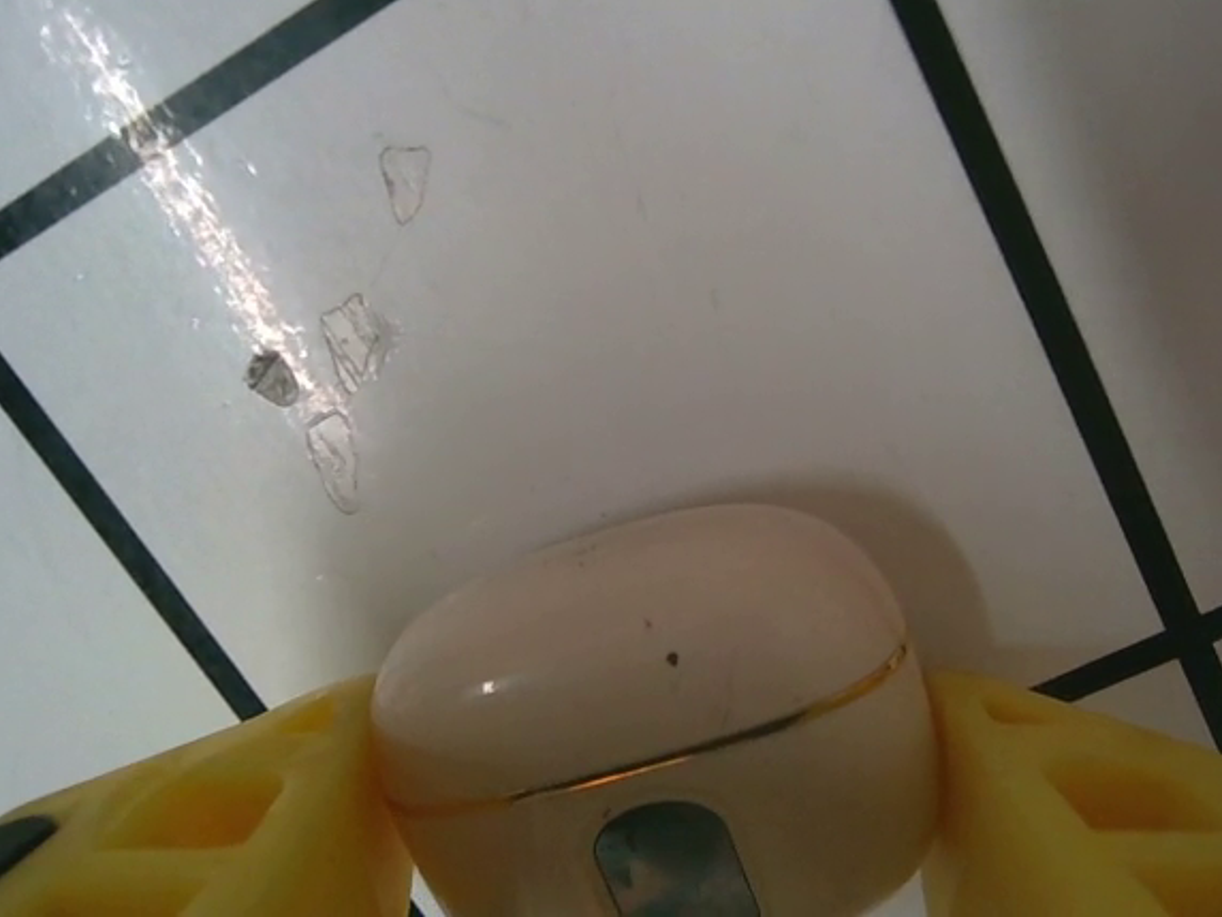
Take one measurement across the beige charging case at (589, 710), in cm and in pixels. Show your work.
Actual size ≈ 5.2 cm
Endpoints: (374, 710), (928, 710)
Size in pixels = 928 - 374 = 554 px
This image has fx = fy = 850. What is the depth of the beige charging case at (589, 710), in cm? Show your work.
Depth = focal length × actual size / size in pixels = 850 × 5.2 / 554 = 8.0 cm
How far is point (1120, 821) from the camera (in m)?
0.069
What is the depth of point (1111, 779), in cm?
6.9
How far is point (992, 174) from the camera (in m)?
0.081
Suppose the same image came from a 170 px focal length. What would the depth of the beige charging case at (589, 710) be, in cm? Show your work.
Depth = focal length × actual size / size in pixels = 170 × 5.2 / 554 = 1.6 cm
